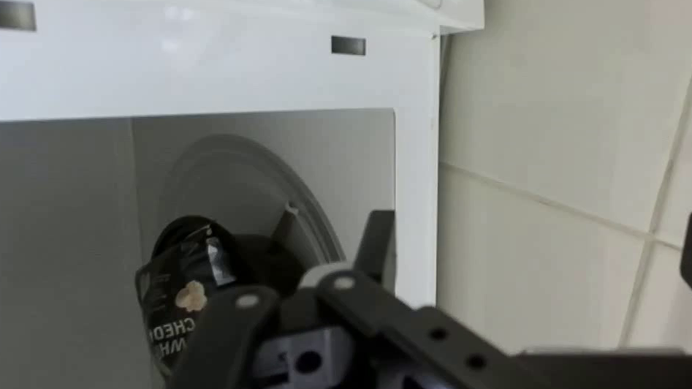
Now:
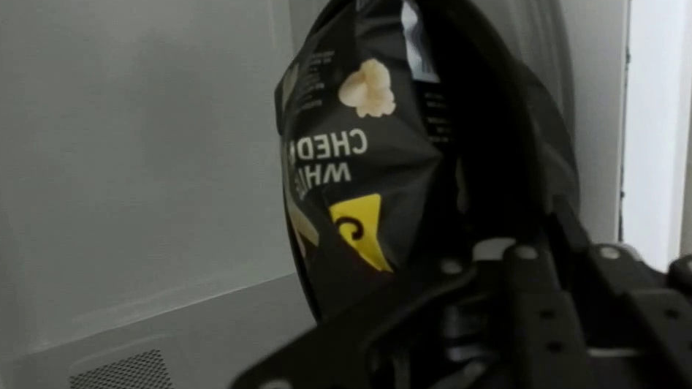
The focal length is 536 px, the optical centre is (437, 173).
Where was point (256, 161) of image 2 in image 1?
[95, 333]
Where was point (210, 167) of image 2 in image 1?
[48, 347]
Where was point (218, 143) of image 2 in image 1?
[58, 324]
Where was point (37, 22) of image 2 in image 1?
out of view
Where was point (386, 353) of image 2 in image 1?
on the gripper
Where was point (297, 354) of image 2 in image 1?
on the gripper
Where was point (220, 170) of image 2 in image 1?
[58, 348]
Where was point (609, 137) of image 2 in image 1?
hidden
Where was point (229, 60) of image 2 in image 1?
[76, 248]
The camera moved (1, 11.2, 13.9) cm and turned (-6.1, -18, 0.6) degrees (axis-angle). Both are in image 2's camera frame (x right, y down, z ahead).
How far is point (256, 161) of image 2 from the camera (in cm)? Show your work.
Same point in image 1: (95, 333)
Lens distortion: small
With the camera's turn undone = (95, 333) rotated by (6.1, 18, -0.6) degrees = (304, 258)
Shift in y = 258 - 161 = 97 px
Pixels from centre = 258 - 173 = 85 px
Depth = (focal length * move down - pixels from centre * move ahead) / shift = (536 * 11.2 - 85 * 13.9) / 97 = (6003.2 - 1181.5) / 97 = 4821.7 / 97 = 49.7 cm
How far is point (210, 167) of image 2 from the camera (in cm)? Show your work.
Same point in image 1: (48, 347)
Lens distortion: small
With the camera's turn undone = (48, 347) rotated by (6.1, 18, -0.6) degrees = (271, 267)
Shift in y = 267 - 167 = 100 px
Pixels from centre = 267 - 173 = 94 px
Depth = (focal length * move down - pixels from centre * move ahead) / shift = (536 * 11.2 - 94 * 13.9) / 100 = (6003.2 - 1306.6) / 100 = 4696.6 / 100 = 47.0 cm
